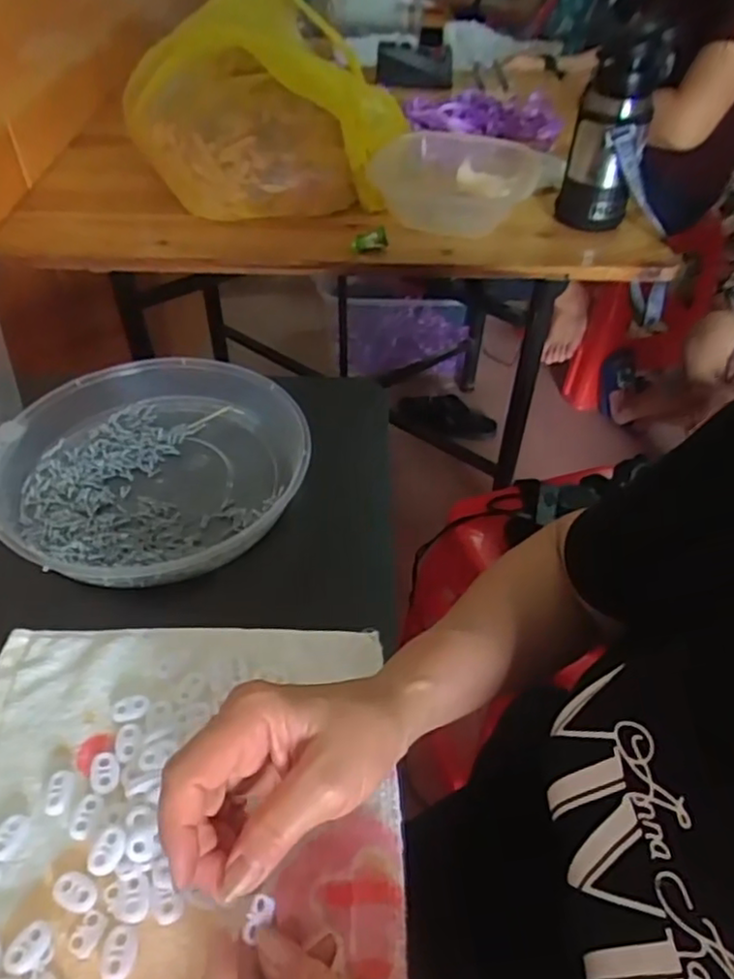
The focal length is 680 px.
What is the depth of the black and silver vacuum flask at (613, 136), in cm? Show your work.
Opposite edges: (625, 23), (609, 228)
True span ≈ 25.4 cm
Apparent span = √((625 − 609)² + (228 − 23)²) = 206 px
Depth = focal length × true span ÷ apparent span = 680 × 25.4 ÷ 206 = 83.8 cm
